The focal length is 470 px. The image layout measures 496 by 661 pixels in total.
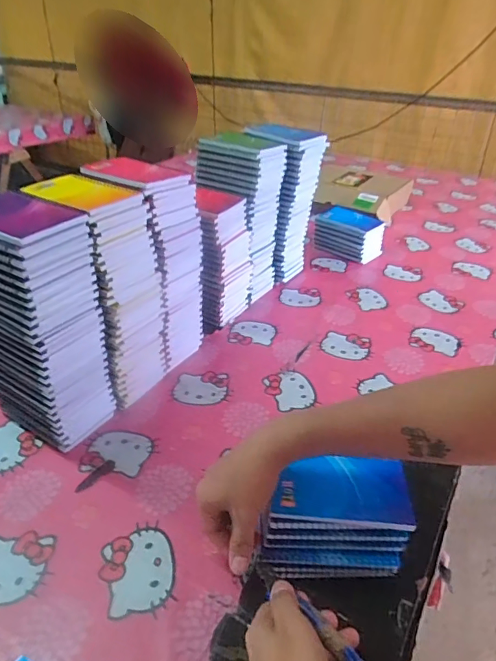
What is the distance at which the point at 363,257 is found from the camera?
1.068 m

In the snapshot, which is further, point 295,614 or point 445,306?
point 445,306

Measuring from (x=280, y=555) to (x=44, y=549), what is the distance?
242mm

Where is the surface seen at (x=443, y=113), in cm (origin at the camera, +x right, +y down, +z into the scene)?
(74.3, -82.7, 176.1)

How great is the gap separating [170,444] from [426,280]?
0.666m

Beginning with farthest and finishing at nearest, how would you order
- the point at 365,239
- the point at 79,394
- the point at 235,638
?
the point at 365,239 → the point at 79,394 → the point at 235,638

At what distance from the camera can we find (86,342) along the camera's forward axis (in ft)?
1.812

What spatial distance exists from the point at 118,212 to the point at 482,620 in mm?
1451

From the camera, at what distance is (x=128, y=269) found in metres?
0.559

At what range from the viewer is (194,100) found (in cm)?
208.9

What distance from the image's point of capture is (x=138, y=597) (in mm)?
444

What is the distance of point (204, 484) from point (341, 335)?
0.448m

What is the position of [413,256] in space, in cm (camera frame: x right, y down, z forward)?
(39.2, -17.5, 110.8)

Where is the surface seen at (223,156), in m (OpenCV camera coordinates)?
(-0.041, -0.290, 0.767)

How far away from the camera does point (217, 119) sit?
2.111 metres

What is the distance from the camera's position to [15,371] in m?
0.554

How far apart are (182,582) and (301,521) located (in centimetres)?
13.2

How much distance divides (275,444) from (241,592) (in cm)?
16.1

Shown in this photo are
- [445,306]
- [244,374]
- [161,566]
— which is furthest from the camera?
[445,306]

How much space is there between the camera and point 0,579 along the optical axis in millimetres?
455

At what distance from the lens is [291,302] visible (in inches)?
36.04

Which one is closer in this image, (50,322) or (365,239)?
(50,322)

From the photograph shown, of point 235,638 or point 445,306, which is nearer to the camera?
point 235,638
